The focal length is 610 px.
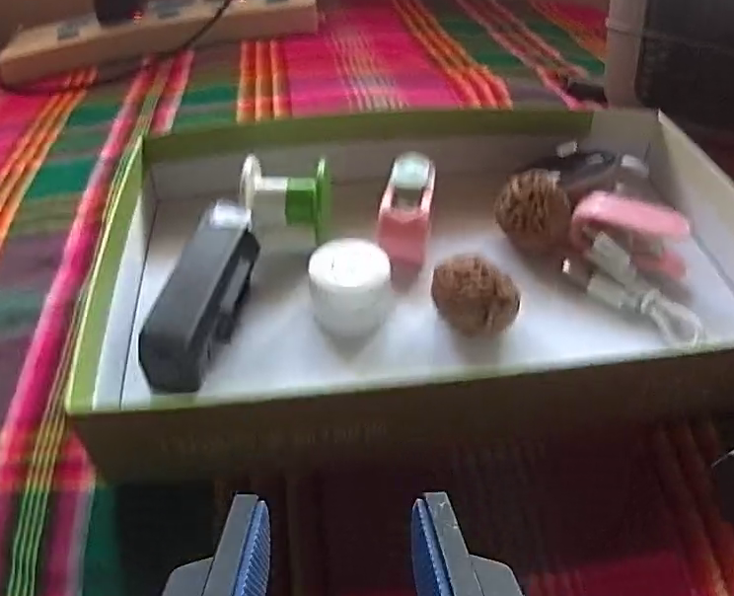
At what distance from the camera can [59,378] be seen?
188 mm

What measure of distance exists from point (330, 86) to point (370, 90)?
0.025 meters

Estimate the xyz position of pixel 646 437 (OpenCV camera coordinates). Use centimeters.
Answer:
(8.8, 4.2, 17.2)

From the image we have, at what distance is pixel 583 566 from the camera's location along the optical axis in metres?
0.142

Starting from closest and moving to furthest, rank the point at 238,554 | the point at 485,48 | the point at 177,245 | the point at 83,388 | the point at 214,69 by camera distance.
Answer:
1. the point at 238,554
2. the point at 83,388
3. the point at 177,245
4. the point at 214,69
5. the point at 485,48

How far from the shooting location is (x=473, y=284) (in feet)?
0.619

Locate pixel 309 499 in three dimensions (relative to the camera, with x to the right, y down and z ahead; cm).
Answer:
(-1.5, 5.5, 15.8)

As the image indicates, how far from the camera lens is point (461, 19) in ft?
1.553

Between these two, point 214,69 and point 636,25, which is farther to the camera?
point 214,69

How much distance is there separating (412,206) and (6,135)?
278 mm

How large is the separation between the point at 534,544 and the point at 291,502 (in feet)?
0.219

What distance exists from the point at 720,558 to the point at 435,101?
278 millimetres

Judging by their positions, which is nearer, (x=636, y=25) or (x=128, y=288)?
(x=128, y=288)

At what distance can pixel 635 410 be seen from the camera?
0.163 m

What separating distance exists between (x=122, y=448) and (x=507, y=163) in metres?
0.206

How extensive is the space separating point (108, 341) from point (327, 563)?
0.092 meters

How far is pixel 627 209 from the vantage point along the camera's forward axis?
0.722 ft

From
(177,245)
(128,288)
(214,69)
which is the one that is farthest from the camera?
(214,69)

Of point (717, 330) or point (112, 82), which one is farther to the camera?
point (112, 82)

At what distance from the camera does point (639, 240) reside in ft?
0.710

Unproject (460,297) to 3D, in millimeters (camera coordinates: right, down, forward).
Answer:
(29, 0, 188)

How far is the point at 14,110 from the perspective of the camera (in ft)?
1.199

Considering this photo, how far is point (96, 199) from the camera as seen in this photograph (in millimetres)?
267
